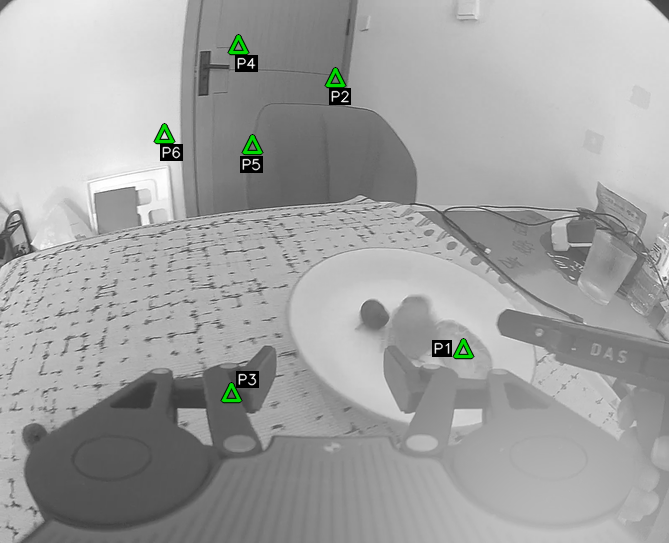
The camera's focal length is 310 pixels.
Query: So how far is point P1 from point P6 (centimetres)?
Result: The distance is about 157.4cm.
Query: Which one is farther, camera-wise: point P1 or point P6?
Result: Point P6 is the farther one.
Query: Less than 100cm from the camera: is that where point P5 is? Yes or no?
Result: Yes
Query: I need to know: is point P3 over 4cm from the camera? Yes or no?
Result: Yes
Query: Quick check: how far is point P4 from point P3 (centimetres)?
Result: 162.9cm or so.
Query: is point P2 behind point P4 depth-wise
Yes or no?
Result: Yes
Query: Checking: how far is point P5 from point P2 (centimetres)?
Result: 119.3cm
